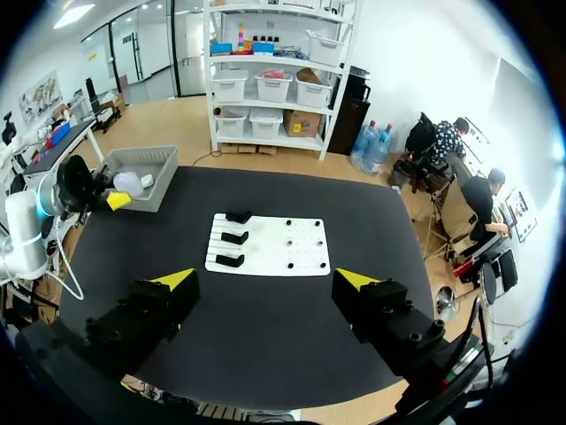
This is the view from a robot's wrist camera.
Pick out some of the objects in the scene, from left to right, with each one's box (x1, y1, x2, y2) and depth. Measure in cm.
1. gray plastic bin: [103, 146, 178, 212], 59.3 cm
2. white pegboard: [205, 213, 331, 276], 45.1 cm
3. white metal shelf: [210, 55, 343, 75], 110.9 cm
4. white metal shelf: [212, 87, 333, 115], 142.3 cm
5. white metal shelf: [216, 122, 324, 151], 181.7 cm
6. cardboard box: [220, 143, 238, 154], 185.5 cm
7. cardboard box: [238, 144, 256, 153], 184.6 cm
8. blue box: [252, 42, 275, 55], 105.6 cm
9. cardboard box: [258, 145, 277, 155], 186.0 cm
10. cardboard box: [283, 110, 322, 137], 170.5 cm
11. blue water jug: [350, 120, 379, 171], 171.5 cm
12. black backpack: [405, 112, 436, 160], 143.2 cm

